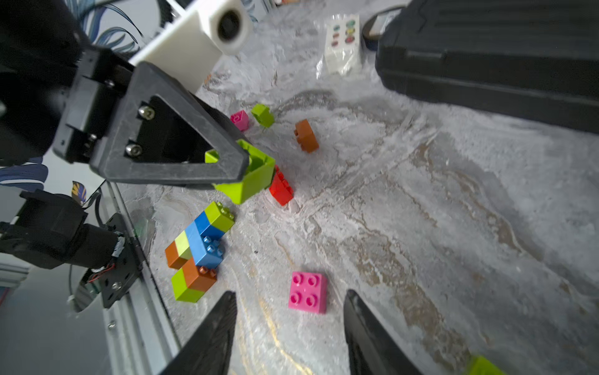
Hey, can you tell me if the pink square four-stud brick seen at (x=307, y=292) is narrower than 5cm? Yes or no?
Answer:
yes
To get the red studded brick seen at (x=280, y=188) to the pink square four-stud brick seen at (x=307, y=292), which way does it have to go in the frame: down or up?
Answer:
down
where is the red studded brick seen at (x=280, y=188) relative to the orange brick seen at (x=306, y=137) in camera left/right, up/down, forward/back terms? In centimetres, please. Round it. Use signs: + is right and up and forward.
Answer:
-3, -7, -2
